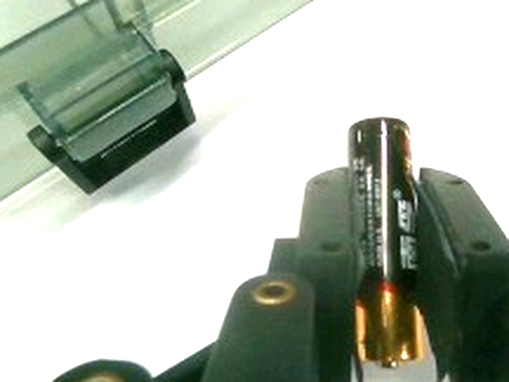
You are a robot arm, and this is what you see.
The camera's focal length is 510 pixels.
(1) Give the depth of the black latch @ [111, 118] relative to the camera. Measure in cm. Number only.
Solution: 9.0
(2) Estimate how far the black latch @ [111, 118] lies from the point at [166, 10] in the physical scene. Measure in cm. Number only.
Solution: 2.0
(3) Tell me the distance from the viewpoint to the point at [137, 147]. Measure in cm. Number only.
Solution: 10.6
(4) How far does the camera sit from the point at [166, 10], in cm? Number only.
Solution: 8.8
